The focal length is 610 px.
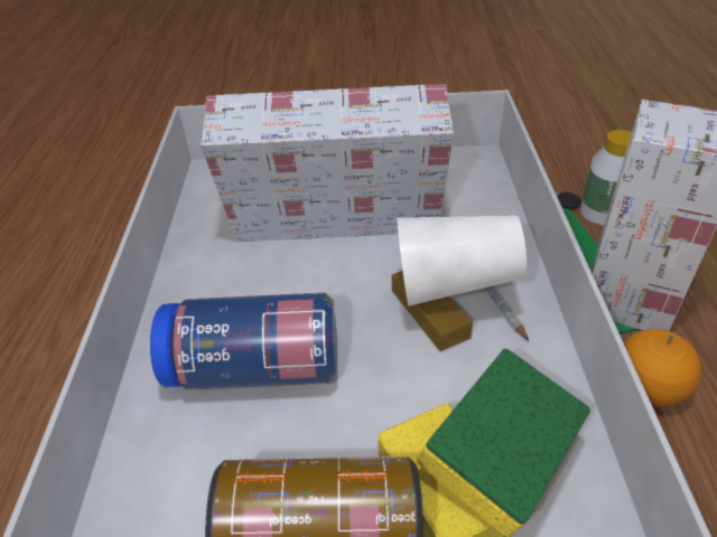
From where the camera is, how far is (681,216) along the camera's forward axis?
1.510 ft

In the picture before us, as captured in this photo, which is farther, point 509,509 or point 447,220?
point 447,220

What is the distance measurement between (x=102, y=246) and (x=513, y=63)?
668 millimetres

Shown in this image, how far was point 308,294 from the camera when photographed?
19.50 inches

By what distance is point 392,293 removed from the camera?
0.590 meters

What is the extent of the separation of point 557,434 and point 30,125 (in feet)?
2.685

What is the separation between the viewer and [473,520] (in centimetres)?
38.6

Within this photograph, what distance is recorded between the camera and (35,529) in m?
0.381

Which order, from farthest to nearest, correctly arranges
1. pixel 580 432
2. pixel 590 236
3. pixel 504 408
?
pixel 590 236
pixel 580 432
pixel 504 408

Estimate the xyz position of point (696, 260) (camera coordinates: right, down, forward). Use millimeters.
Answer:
(263, -7, 478)

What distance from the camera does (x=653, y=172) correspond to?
447 mm

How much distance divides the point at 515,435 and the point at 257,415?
0.208 meters

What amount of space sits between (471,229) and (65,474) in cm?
35.0

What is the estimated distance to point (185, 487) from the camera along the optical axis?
1.478 feet

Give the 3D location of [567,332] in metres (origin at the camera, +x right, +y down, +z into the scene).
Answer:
(0.186, 0.057, 0.545)

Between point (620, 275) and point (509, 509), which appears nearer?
point (509, 509)

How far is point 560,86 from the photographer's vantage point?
2.939 feet

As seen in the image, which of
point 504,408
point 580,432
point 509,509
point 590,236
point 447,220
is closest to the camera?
point 509,509

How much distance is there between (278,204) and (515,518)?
36.3 cm

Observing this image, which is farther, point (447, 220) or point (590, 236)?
point (590, 236)

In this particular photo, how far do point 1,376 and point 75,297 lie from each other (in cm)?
10.2

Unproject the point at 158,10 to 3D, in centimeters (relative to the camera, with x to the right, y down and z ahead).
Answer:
(-38.9, -50.2, 119.3)

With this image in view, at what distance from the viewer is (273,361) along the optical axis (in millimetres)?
469
